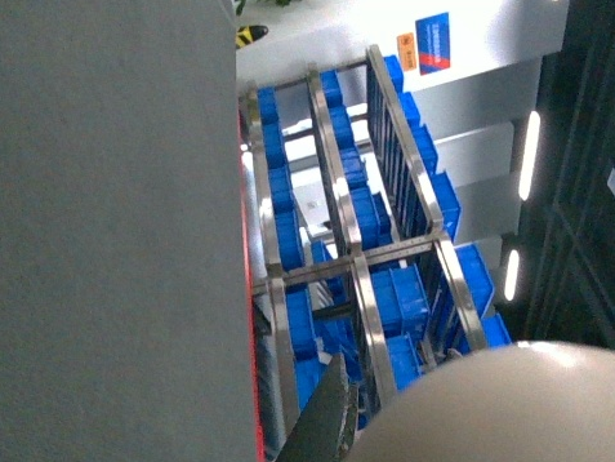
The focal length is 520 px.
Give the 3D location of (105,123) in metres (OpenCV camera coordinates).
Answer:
(-0.185, -0.098, 0.490)

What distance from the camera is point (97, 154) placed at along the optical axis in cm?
45.8

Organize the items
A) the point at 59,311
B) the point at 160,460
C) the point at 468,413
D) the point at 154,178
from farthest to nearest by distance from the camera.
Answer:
the point at 154,178 > the point at 160,460 > the point at 59,311 > the point at 468,413

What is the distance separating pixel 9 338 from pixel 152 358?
0.560 feet

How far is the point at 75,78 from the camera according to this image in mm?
456

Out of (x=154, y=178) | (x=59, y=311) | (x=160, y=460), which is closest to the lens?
(x=59, y=311)

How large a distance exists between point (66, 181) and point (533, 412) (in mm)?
394

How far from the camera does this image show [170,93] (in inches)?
27.75

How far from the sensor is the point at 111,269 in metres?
0.429

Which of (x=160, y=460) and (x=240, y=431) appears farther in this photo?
(x=240, y=431)

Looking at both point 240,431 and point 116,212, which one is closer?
point 116,212

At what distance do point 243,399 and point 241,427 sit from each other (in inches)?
1.63

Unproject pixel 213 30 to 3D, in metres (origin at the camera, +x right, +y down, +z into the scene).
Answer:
(-0.189, -0.406, 1.075)

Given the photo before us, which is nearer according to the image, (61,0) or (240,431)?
(61,0)

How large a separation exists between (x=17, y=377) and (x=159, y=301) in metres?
0.207

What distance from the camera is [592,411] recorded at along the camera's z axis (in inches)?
2.66

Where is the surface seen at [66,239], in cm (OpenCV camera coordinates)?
(-17.0, 0.6, 37.8)

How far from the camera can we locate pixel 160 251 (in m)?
0.535

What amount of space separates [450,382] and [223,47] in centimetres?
115.1

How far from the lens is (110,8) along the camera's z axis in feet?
1.886

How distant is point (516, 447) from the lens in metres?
0.067

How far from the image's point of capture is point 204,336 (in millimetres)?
589

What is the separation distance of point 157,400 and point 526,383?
0.418 metres
